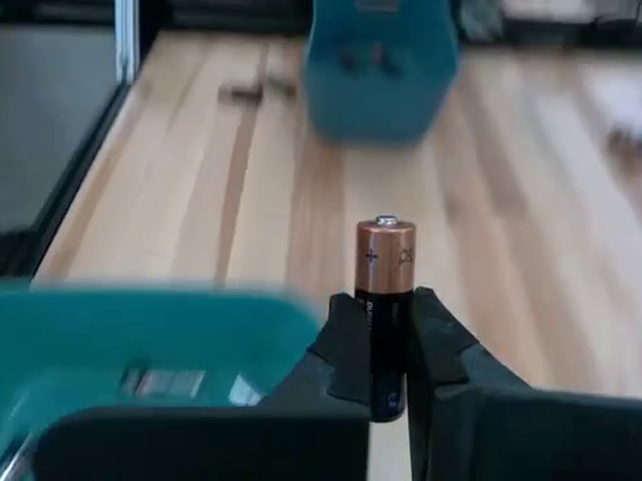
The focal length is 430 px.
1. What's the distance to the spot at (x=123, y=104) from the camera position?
0.458 m or so.
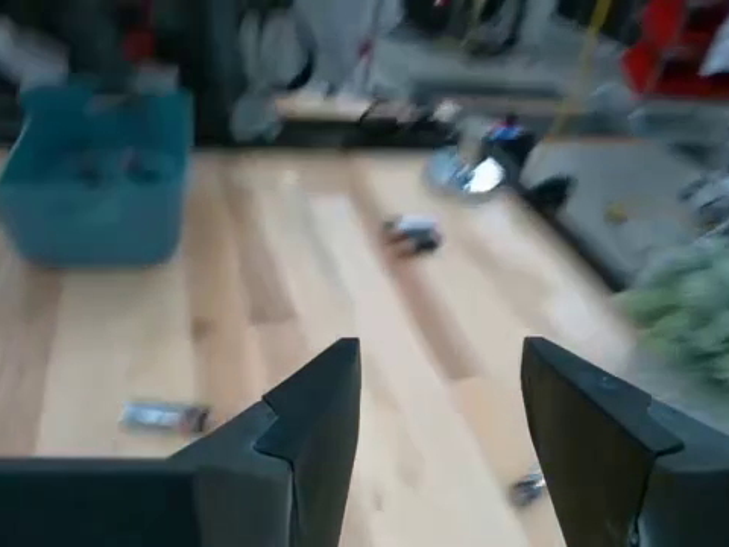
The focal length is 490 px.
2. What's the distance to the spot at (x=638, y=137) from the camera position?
3.613 m or so.
